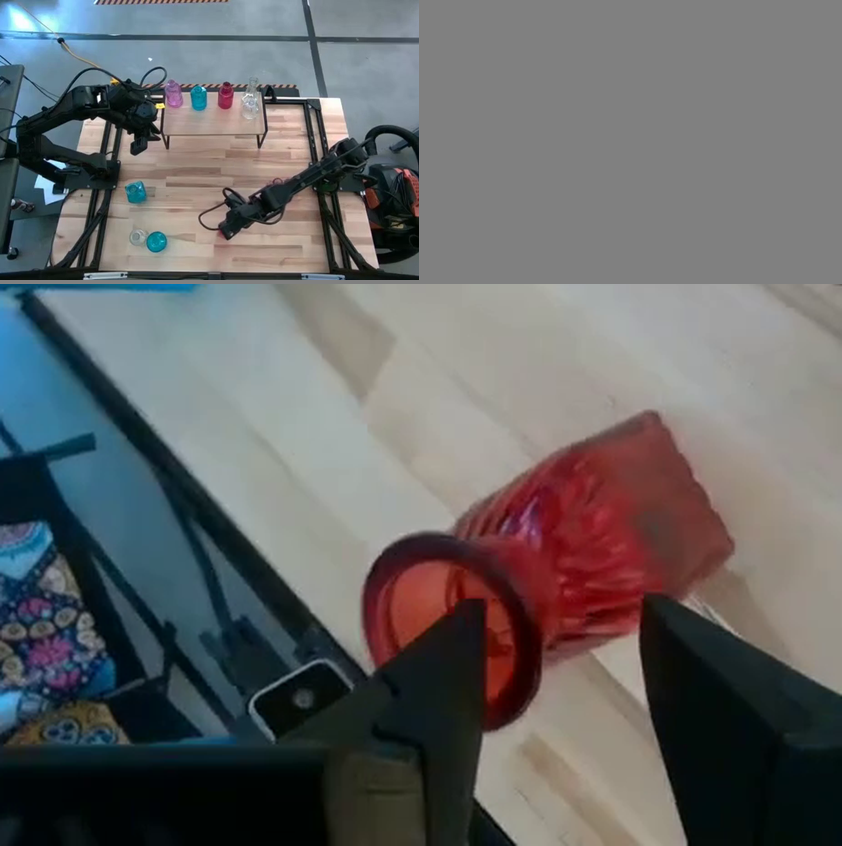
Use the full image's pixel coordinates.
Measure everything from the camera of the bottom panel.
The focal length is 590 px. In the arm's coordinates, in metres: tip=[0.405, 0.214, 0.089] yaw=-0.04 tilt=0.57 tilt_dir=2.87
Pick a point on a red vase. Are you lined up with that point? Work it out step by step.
Red vase: at (599, 547)
Going straight down, the gripper lands at: (566, 619)
Error right in the image ≈ -0.002 m
Error up in the image ≈ 0.009 m
Image right, in the arm's axes = (cos(yaw), sin(yaw)) = (cos(-0.04), sin(-0.04)) = (0.999, -0.040)
Image up, in the arm's axes = (-sin(yaw), cos(yaw)) = (0.040, 0.999)
Move = error right * image right + error up * image up = -0.002 * (0.999, -0.040) + 0.009 * (0.040, 0.999) = (-0.002, 0.009) m
Target = tip + move = (0.405, 0.214) + (-0.002, 0.009) = (0.403, 0.223) m
Distance to move = sqrt((-0.002)^2 + 0.009^2) = 0.009 m
Lined up (within 0.02 m)? 0.009 < 0.02, so yes
